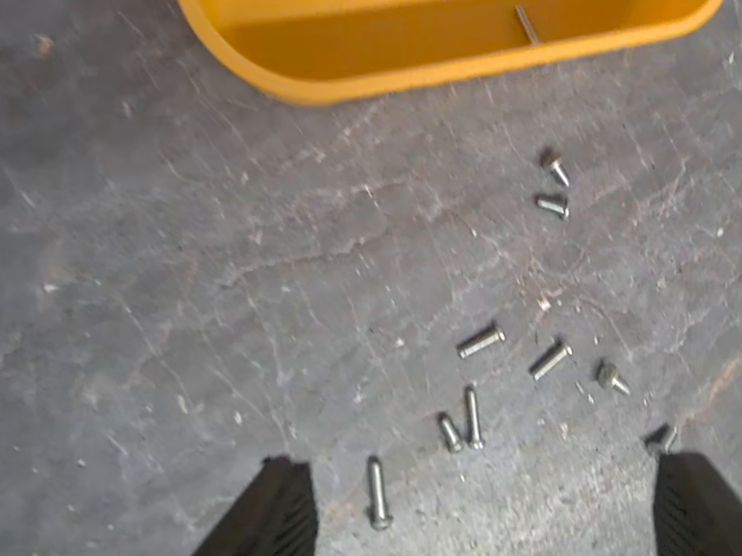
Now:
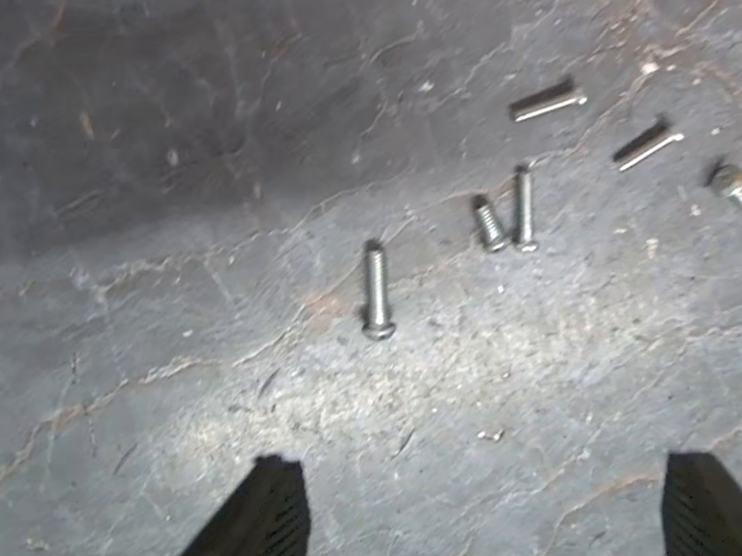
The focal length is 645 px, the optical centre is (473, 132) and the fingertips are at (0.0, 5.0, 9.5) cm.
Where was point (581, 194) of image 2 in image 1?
[510, 400]
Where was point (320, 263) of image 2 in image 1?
[338, 478]
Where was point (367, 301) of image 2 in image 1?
[371, 502]
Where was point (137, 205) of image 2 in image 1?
[215, 455]
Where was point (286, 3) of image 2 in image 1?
[307, 302]
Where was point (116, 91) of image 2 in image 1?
[201, 379]
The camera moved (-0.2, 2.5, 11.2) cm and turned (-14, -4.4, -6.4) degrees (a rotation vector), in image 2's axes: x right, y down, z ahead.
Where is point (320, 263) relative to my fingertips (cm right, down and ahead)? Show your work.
In image 1: (338, 478)
Lens distortion: small
With the camera's turn undone = (338, 478) rotated by (14, 4.4, 6.4) degrees = (373, 280)
Disparity in x = 373 - 320 = 53 px
Pixels from centre = 373 - 473 = -100 px
Depth = (focal length × move right - pixels from centre × move ahead) / disparity = (645 × (-0.2) - (-100) × 11.2) / 53 = (-129 - (-1120)) / 53 = 991 / 53 = 18.7 cm
Right of the camera ≈ -4.4 cm
Down from the camera ≈ 3.6 cm
From the fingertips = (right, down, depth) - fingertips = (-4.4, 3.6, 18.7) - (0.0, 5.0, 9.5) = (-4.4, -1.4, 9.2) cm
Between the fingers? no
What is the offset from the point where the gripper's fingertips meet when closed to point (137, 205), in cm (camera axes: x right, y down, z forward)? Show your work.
In image 1: (215, 455)
Lens distortion: small
With the camera's turn undone = (215, 455) rotated by (14, 4.4, 6.4) degrees = (266, 247)
Disparity in x = 266 - 137 = 129 px
Pixels from centre = 266 - 473 = -207 px
Depth = (focal length × move right - pixels from centre × move ahead) / disparity = (645 × (-0.2) - (-207) × 11.2) / 129 = (-129 - (-2318.4)) / 129 = 2189.4 / 129 = 17.0 cm
Right of the camera = (x - centre x) × depth / focal length = (137 - 473) × 17.0 / 645 = -8.9 cm
Down from the camera = (y - centre y) × depth / focal length = (205 - 132) × 17.0 / 645 = 1.9 cm
From the fingertips = (right, down, depth) - fingertips = (-8.9, 1.9, 17.0) - (0.0, 5.0, 9.5) = (-8.9, -3.1, 7.5) cm
Between the fingers? no
